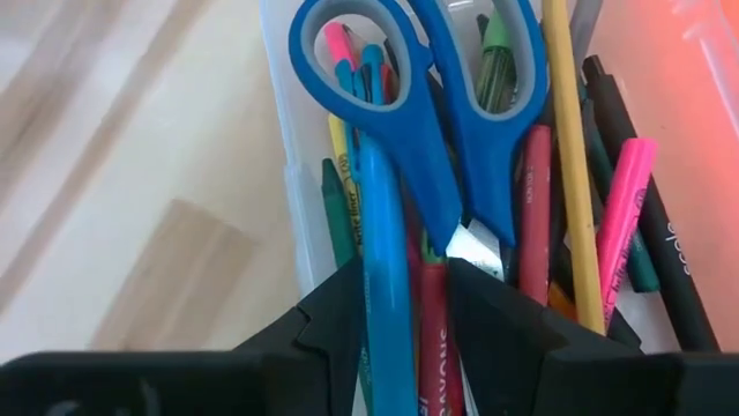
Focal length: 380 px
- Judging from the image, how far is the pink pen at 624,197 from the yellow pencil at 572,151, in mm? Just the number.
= 23
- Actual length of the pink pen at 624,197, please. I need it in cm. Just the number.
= 5.0
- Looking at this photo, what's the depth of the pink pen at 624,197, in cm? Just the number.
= 11.7
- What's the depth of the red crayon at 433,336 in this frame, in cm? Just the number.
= 10.3
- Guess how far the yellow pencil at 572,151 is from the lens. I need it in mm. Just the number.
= 113
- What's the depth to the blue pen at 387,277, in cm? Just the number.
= 10.0
